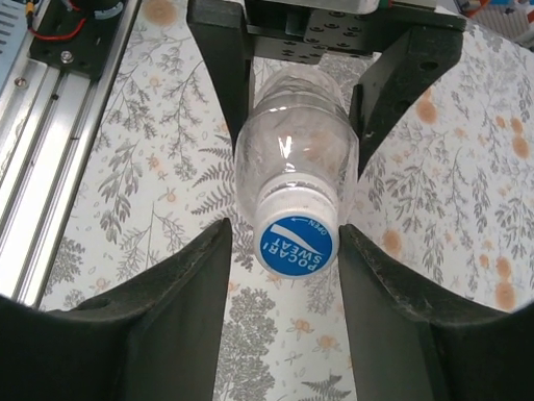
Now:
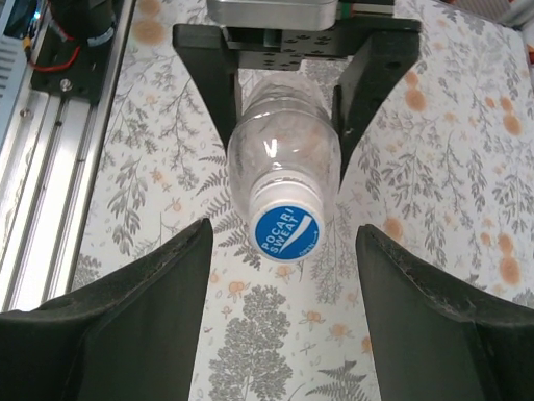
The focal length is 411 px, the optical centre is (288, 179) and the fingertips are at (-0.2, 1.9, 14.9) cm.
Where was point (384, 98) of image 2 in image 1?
[412, 102]
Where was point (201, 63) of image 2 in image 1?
[216, 43]
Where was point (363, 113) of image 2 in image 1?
[388, 116]
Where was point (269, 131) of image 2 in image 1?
[284, 128]
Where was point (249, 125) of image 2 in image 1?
[262, 119]
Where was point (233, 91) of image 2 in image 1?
[248, 78]
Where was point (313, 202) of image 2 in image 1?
[329, 212]
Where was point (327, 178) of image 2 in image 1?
[341, 185]
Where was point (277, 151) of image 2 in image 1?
[291, 151]
